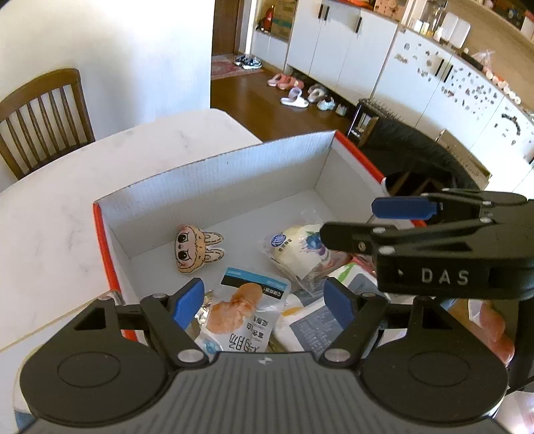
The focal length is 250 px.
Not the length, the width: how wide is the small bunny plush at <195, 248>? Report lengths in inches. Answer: ~1.9 in
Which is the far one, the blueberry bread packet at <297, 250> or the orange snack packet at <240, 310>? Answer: the blueberry bread packet
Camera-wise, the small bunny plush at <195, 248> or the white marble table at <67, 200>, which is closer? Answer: the small bunny plush
